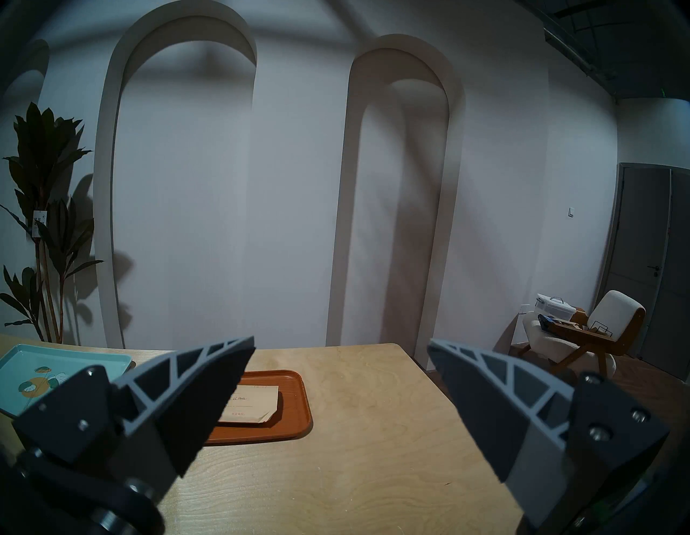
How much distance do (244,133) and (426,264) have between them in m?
1.507

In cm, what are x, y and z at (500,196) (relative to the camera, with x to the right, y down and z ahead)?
(114.4, -50.2, 178.6)

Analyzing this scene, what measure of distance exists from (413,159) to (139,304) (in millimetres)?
2014

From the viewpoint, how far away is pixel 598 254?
8.636 feet

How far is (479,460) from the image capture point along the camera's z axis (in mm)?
360

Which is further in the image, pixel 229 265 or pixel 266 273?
pixel 229 265

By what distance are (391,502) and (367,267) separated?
1.581 metres

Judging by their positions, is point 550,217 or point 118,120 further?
point 550,217

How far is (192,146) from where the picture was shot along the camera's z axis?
1.371 meters

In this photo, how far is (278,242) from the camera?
1457 millimetres

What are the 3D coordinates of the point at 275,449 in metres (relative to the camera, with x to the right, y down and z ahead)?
(-0.098, 0.272, 0.361)

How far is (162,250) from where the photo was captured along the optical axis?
1447 millimetres

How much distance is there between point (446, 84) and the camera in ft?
5.431

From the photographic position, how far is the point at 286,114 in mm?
1319

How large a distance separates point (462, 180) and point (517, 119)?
703mm

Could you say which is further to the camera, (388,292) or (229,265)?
(388,292)

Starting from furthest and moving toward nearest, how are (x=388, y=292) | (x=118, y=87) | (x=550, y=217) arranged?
(x=550, y=217), (x=388, y=292), (x=118, y=87)

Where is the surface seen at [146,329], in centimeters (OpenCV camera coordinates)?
(-122.9, 39.7, 151.2)

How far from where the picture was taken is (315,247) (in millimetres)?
1517

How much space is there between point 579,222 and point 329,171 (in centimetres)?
276.6

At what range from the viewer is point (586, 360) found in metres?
1.511

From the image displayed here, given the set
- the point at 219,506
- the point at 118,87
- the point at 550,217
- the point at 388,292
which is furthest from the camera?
the point at 550,217

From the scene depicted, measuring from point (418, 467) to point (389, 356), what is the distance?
1.027 ft
